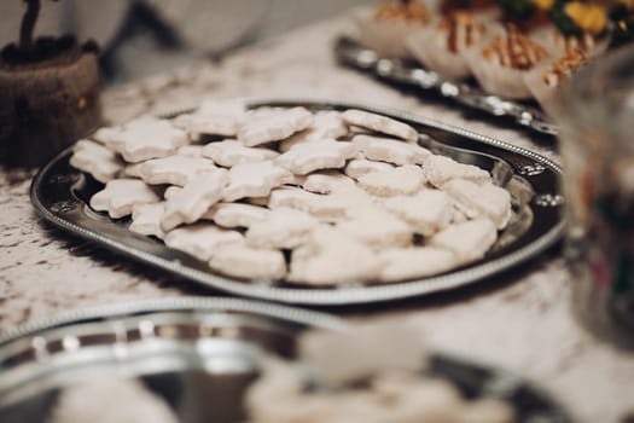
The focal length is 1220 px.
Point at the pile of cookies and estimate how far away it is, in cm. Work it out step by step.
Location: (295, 195)
Edge pixels: (70, 162), (505, 220)
Apparent span = √((505 − 70)² + (220 − 162)²) = 439 px
Physical span ≈ 29.4 cm
Distance from the camera = focal length × physical span ÷ apparent span = 1220 × 29.4 ÷ 439 = 81.7 cm
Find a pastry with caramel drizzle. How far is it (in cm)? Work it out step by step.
Location: (448, 42)
Edge pixels: (422, 62), (480, 21)
Apparent span = √((480 − 422)² + (62 − 21)²) = 71 px
Physical span ≈ 6.2 cm
Distance from the camera = focal length × physical span ÷ apparent span = 1220 × 6.2 ÷ 71 = 106.5 cm
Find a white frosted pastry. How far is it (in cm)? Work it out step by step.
Location: (332, 259)
Edge pixels: (291, 258), (381, 264)
Apparent span = √((381 − 291)² + (264 − 258)²) = 90 px
Physical span ≈ 5.4 cm
Distance from the camera = focal length × physical span ÷ apparent span = 1220 × 5.4 ÷ 90 = 73.2 cm
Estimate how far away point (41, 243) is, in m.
0.852
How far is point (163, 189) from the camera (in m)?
0.876
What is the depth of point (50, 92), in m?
0.954
